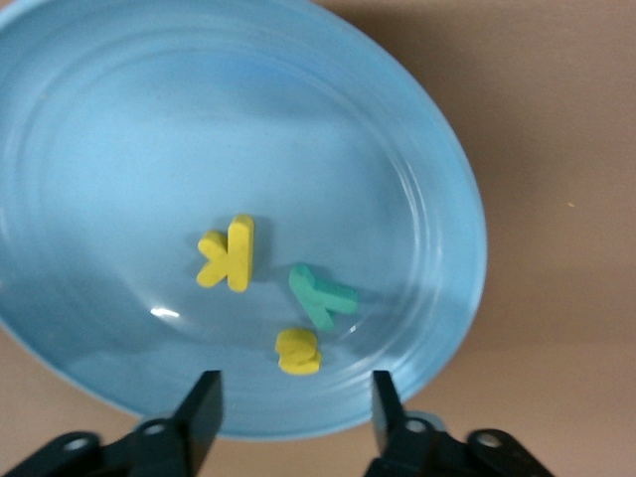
Looking at the image, is the blue plate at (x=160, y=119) situated on the gripper's left or right?
(A) left
(B) right
-> A
How far above or below the gripper's pointing line is the blue plate in the wrist camera image?
(A) 10.7 centimeters up
(B) 10.7 centimeters down
-> A
